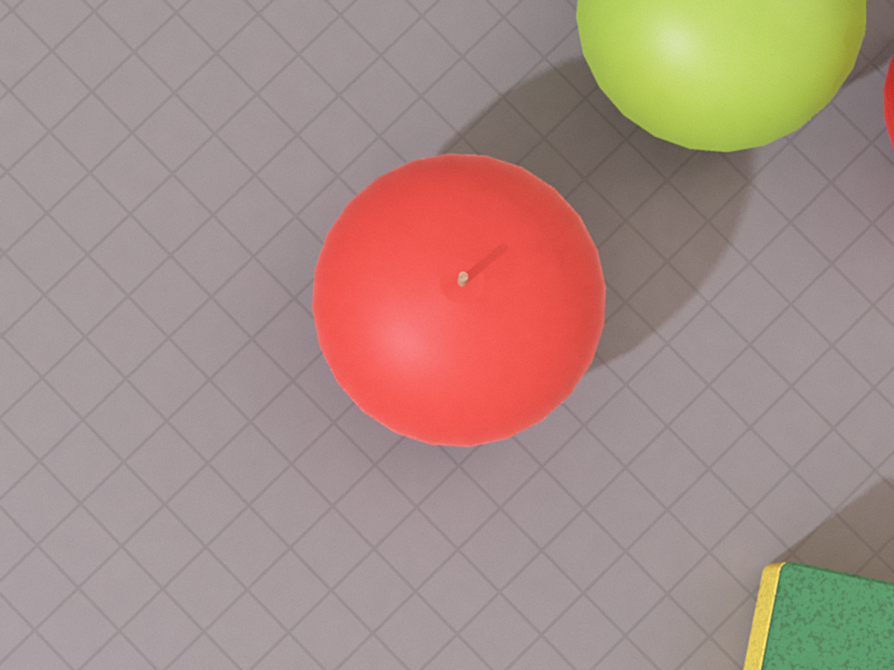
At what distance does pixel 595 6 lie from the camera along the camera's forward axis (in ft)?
2.15

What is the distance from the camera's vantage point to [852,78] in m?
0.71

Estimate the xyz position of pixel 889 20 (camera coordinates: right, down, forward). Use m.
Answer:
(0.135, -0.096, 0.712)

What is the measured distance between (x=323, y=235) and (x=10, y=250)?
0.09 metres

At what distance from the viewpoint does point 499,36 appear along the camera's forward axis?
709mm

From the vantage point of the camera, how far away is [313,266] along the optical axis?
2.296 ft

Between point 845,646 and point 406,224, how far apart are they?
171mm

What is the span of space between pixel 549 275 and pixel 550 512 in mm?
93

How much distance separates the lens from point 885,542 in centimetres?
69.4

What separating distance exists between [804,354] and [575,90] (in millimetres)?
106

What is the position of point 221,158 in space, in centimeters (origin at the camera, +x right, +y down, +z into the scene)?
(-6.8, -5.3, 70.3)

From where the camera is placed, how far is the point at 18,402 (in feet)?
2.27

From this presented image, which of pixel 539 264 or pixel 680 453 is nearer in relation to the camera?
pixel 539 264

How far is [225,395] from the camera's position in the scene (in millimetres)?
695

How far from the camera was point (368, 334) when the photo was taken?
63.0 centimetres

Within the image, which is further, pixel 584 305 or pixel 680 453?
pixel 680 453

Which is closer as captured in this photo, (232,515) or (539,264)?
(539,264)

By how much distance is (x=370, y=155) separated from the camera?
0.70 meters

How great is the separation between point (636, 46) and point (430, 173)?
0.07 meters

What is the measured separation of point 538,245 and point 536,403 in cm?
4.4

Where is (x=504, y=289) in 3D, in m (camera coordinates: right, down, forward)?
(0.015, -0.012, 0.624)
